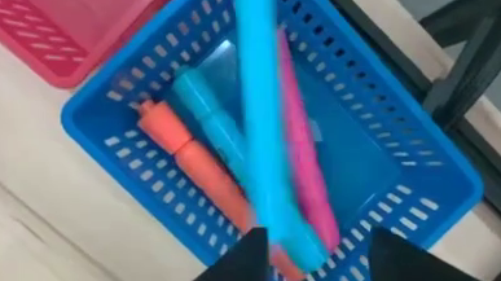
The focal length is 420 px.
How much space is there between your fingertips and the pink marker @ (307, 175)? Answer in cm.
11.2 cm.
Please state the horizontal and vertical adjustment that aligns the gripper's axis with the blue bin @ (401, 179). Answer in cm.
Right: 5.9 cm, then down: 3.3 cm.
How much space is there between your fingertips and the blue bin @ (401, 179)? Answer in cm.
14.2 cm.
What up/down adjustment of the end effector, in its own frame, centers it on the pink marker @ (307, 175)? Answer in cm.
Down: 2.5 cm.
